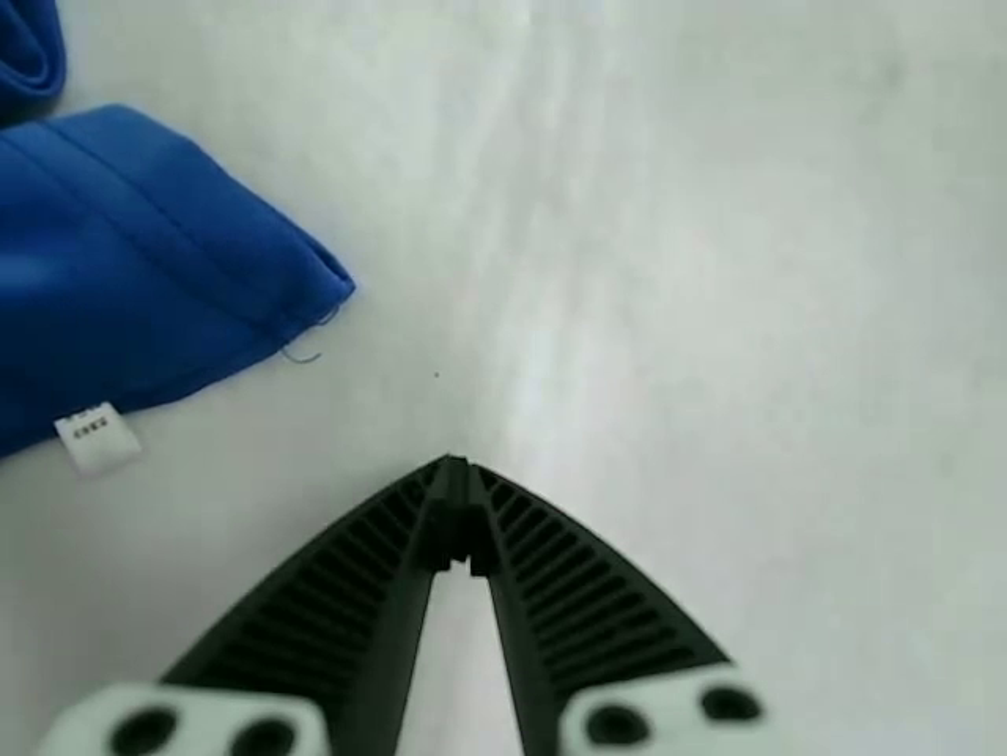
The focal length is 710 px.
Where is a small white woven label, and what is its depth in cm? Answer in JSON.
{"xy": [92, 438], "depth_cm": 14.0}
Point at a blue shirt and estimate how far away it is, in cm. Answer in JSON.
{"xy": [126, 284], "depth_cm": 10.9}
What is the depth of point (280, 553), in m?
0.141
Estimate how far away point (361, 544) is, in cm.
10.3
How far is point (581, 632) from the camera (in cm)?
8.5
